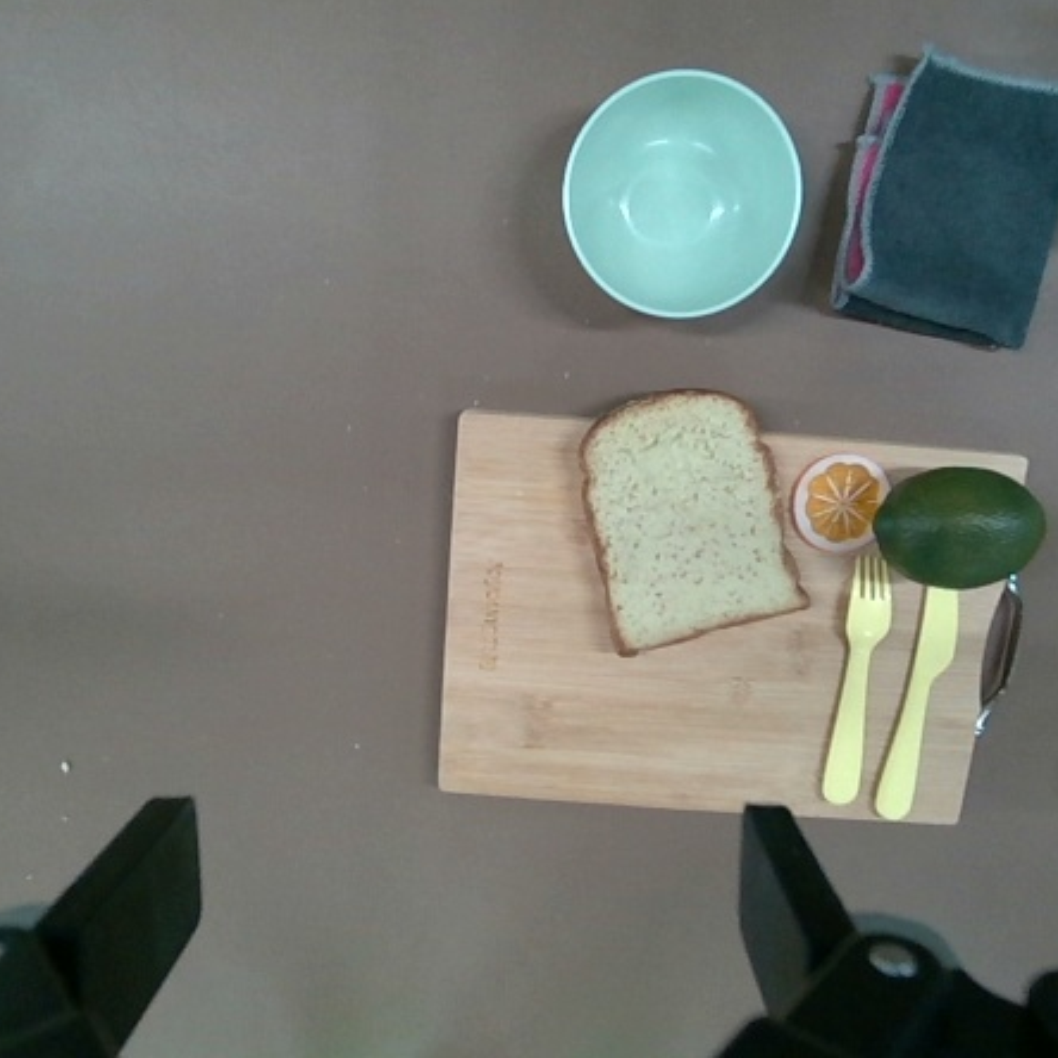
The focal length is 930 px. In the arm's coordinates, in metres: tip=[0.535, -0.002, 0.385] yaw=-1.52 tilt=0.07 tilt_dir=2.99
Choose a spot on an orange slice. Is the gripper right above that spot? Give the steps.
Orange slice: pixel (844, 487)
Going straight down, the gripper lands at: (522, 475)
Error right in the picture ≈ 0.185 m
Error up in the picture ≈ -0.008 m
Picture right, in the arm's axes = (cos(yaw), sin(yaw)) = (cos(-1.52), sin(-1.52)) = (0.051, -0.999)
Picture up, in the arm's axes = (-sin(yaw), cos(yaw)) = (0.999, 0.051)
Move = error right * picture right + error up * picture up = 0.185 * (0.051, -0.999) + (-0.008) * (0.999, 0.051) = (0.001, -0.185) m
New position = tip + move = (0.535, -0.002) + (0.001, -0.185) = (0.536, -0.187) m
Distance to move = sqrt(0.001^2 + (-0.185)^2) = 0.185 m
Lined up (within 0.02 m)? 0.185 >= 0.02, so no
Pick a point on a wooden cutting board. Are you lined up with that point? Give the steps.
Wooden cutting board: pixel (711, 723)
Going straight down, the gripper lands at: (522, 475)
Error right in the picture ≈ 0.112 m
Error up in the picture ≈ -0.156 m
Picture right, in the arm's axes = (cos(yaw), sin(yaw)) = (cos(-1.52), sin(-1.52)) = (0.051, -0.999)
Picture up, in the arm's axes = (-sin(yaw), cos(yaw)) = (0.999, 0.051)
Move = error right * picture right + error up * picture up = 0.112 * (0.051, -0.999) + (-0.156) * (0.999, 0.051) = (-0.150, -0.120) m
New position = tip + move = (0.535, -0.002) + (-0.150, -0.120) = (0.385, -0.122) m
Distance to move = sqrt((-0.150)^2 + (-0.120)^2) = 0.192 m
Lined up (within 0.02 m)? 0.192 >= 0.02, so no
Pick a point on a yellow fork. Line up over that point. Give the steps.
Yellow fork: pixel (870, 611)
Going straight down, the gripper lands at: (522, 475)
Error right in the picture ≈ 0.202 m
Error up in the picture ≈ -0.082 m
Picture right, in the arm's axes = (cos(yaw), sin(yaw)) = (cos(-1.52), sin(-1.52)) = (0.051, -0.999)
Picture up, in the arm's axes = (-sin(yaw), cos(yaw)) = (0.999, 0.051)
Move = error right * picture right + error up * picture up = 0.202 * (0.051, -0.999) + (-0.082) * (0.999, 0.051) = (-0.072, -0.206) m
New position = tip + move = (0.535, -0.002) + (-0.072, -0.206) = (0.463, -0.208) m
Distance to move = sqrt((-0.072)^2 + (-0.206)^2) = 0.218 m
Lined up before moving (within 0.02 m)? 0.218 >= 0.02, so no
